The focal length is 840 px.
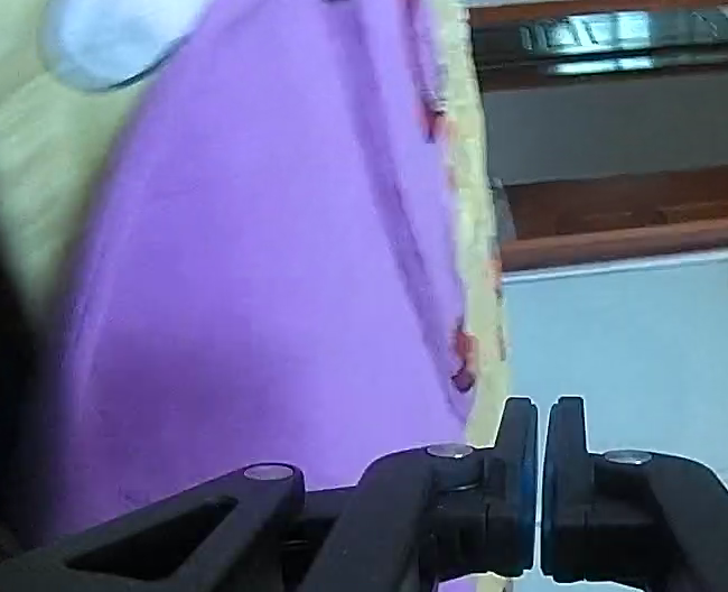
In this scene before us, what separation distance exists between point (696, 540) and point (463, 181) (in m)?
0.795

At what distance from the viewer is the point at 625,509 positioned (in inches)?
3.84

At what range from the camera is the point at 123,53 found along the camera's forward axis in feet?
0.681

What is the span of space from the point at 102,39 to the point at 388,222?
0.228 meters

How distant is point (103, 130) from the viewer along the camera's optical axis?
0.208m

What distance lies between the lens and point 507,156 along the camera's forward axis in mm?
3448

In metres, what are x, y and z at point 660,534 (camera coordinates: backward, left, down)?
(-0.088, -0.033, 0.028)

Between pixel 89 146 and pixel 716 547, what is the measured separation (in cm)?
17.9

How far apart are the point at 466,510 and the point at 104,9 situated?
16.1 cm

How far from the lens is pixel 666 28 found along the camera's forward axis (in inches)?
118.15

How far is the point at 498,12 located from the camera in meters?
2.742

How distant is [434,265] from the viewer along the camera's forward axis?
0.545 metres

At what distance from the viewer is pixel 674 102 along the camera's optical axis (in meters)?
3.076

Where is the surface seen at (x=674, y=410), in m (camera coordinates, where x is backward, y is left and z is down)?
(-1.481, -0.576, 0.223)

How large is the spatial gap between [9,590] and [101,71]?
15.8cm

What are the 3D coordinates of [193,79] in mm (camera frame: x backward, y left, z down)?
(-229, 50, -60)

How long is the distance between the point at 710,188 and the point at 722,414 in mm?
1677

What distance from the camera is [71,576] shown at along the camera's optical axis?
0.076 m
